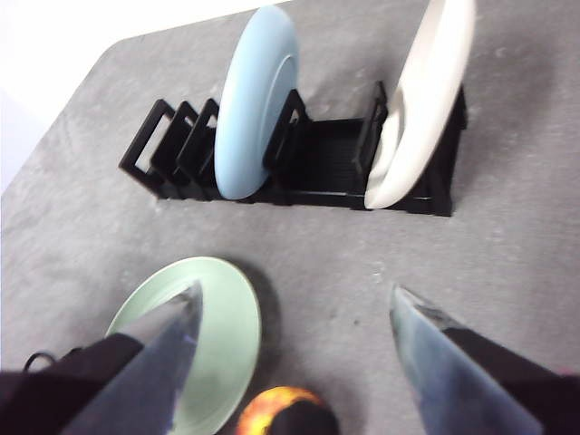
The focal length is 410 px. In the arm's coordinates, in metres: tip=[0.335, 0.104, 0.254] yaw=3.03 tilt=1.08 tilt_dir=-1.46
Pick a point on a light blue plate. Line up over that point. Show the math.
Light blue plate: at (253, 100)
Spot straight below the gripper: (413, 433)
Error right in the picture: about -0.069 m
Error up in the picture: about 0.227 m
Picture right, in the arm's axes = (cos(yaw), sin(yaw)) = (cos(3.03), sin(3.03)) = (-0.994, 0.111)
Picture up, in the arm's axes = (-sin(yaw), cos(yaw)) = (-0.111, -0.994)
Move = error right * picture right + error up * picture up = -0.069 * (-0.994, 0.111) + 0.227 * (-0.111, -0.994) = (0.043, -0.233) m
Goal = tip + move = (0.335, 0.104) + (0.043, -0.233) = (0.378, -0.129) m
Distance to move = sqrt(0.043^2 + (-0.233)^2) = 0.237 m
Already lined up (within 0.02 m)? 0.237 >= 0.02, so no
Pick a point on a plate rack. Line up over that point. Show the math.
Plate rack: at (317, 169)
Spot straight below the gripper: (413, 433)
Error right in the picture: about -0.061 m
Error up in the picture: about 0.279 m
Picture right, in the arm's axes = (cos(yaw), sin(yaw)) = (cos(3.03), sin(3.03)) = (-0.994, 0.111)
Picture up, in the arm's axes = (-sin(yaw), cos(yaw)) = (-0.111, -0.994)
Move = error right * picture right + error up * picture up = -0.061 * (-0.994, 0.111) + 0.279 * (-0.111, -0.994) = (0.030, -0.284) m
Goal = tip + move = (0.335, 0.104) + (0.030, -0.284) = (0.365, -0.180) m
Distance to move = sqrt(0.030^2 + (-0.284)^2) = 0.286 m
Already lined up (within 0.02 m)? 0.286 >= 0.02, so no
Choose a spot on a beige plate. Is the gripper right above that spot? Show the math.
Beige plate: at (422, 91)
Spot straight below the gripper: (413, 433)
Error right in the picture: about 0.060 m
Error up in the picture: about 0.163 m
Picture right, in the arm's axes = (cos(yaw), sin(yaw)) = (cos(3.03), sin(3.03)) = (-0.994, 0.111)
Picture up, in the arm's axes = (-sin(yaw), cos(yaw)) = (-0.111, -0.994)
Move = error right * picture right + error up * picture up = 0.060 * (-0.994, 0.111) + 0.163 * (-0.111, -0.994) = (-0.078, -0.155) m
Goal = tip + move = (0.335, 0.104) + (-0.078, -0.155) = (0.257, -0.051) m
Distance to move = sqrt((-0.078)^2 + (-0.155)^2) = 0.174 m
Lined up (within 0.02 m)? 0.174 >= 0.02, so no
